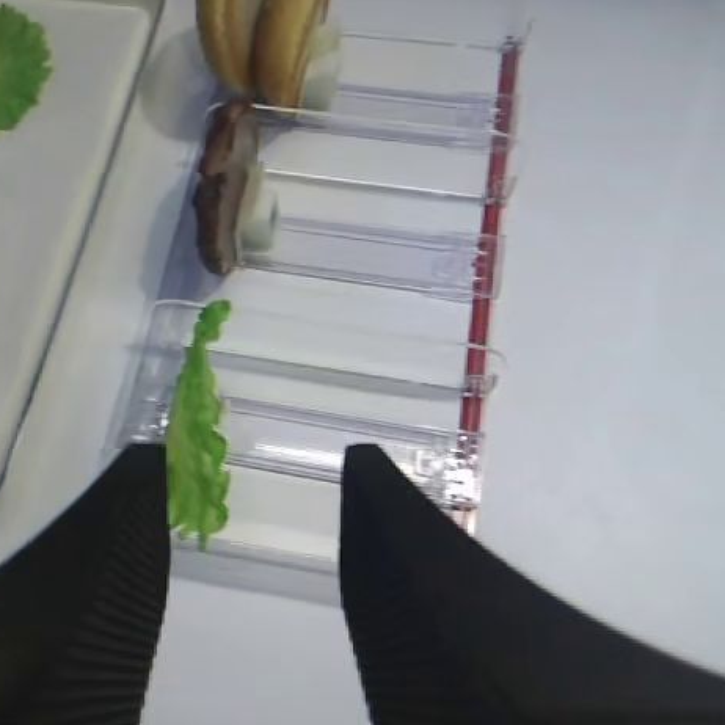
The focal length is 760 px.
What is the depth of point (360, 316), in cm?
42.7
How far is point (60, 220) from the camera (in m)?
0.459
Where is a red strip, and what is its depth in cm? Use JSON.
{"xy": [469, 422], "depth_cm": 40.0}
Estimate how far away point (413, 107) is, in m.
0.480
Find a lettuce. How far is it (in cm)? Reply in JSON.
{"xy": [195, 443], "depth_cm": 32.2}
